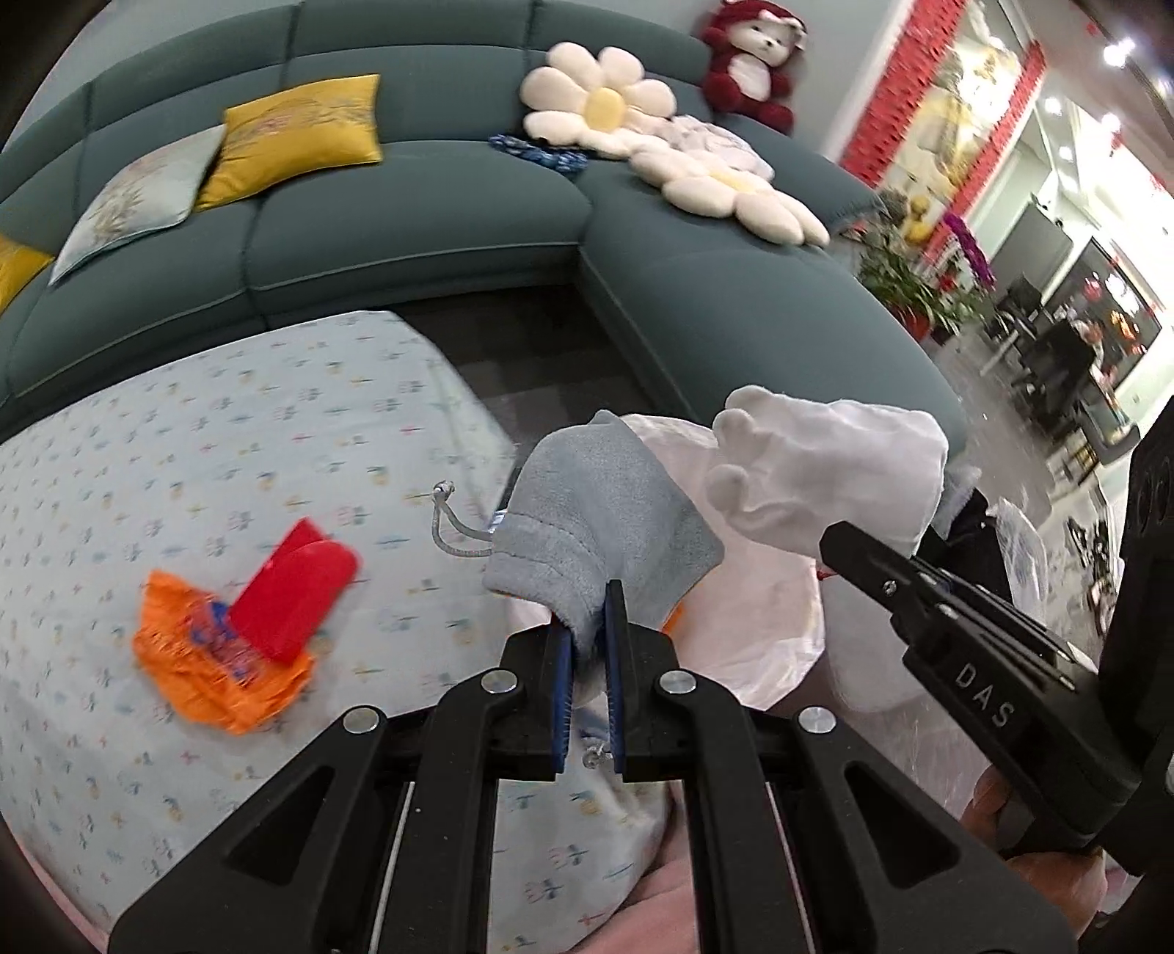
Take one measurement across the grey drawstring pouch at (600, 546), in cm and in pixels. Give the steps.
True span: about 6.3 cm
Endpoints: (520, 471), (669, 612)
Apparent span = sqrt((669 - 520)^2 + (612 - 471)^2) = 205 px
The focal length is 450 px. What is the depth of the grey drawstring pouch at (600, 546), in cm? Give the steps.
Distance = focal length * true span / apparent span = 450 * 6.3 / 205 = 13.8 cm
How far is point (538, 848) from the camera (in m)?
0.202
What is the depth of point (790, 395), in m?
0.579
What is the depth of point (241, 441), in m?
0.300
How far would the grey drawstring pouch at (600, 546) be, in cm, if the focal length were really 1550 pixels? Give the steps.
Distance = focal length * true span / apparent span = 1550 * 6.3 / 205 = 47.6 cm
